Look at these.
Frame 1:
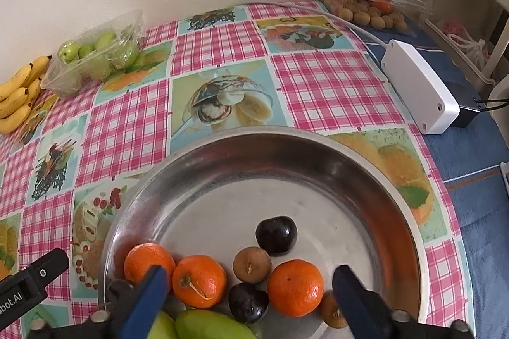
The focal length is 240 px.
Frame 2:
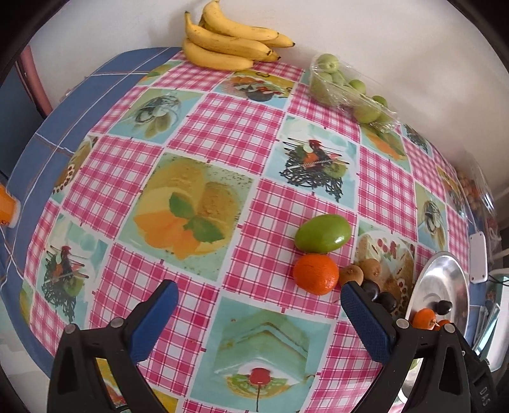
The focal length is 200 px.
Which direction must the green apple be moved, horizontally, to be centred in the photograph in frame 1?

right

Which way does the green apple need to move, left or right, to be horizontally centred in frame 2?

left

